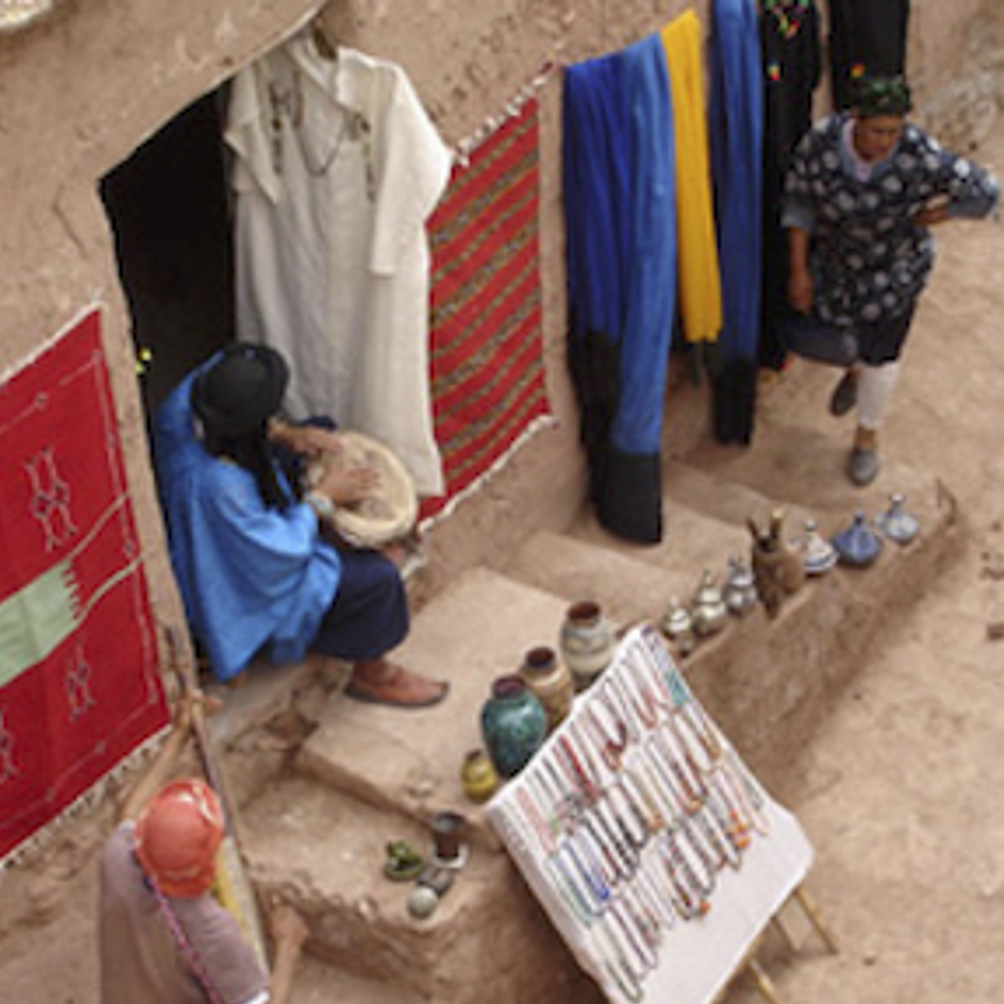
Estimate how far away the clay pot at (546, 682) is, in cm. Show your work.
Edge pixels: (528, 648), (566, 717)
Physical size ≈ 22.2 cm
Size in the image = √((566 - 528)² + (717 - 648)²) = 79 px
Focal length ≈ 2430 px
Depth = focal length · physical size / size in the image = 2430 · 22.2 / 79 = 682.9 cm
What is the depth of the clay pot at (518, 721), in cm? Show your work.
Edge pixels: (511, 673), (511, 779)
Physical size ≈ 29.6 cm
Size in the image = 779 - 673 = 106 px
Depth = focal length · physical size / size in the image = 2430 · 29.6 / 106 = 678.6 cm
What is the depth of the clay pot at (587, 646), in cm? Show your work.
Edge pixels: (585, 600), (585, 689)
Physical size ≈ 25.6 cm
Size in the image = 689 - 600 = 89 px
Depth = focal length · physical size / size in the image = 2430 · 25.6 / 89 = 699.0 cm
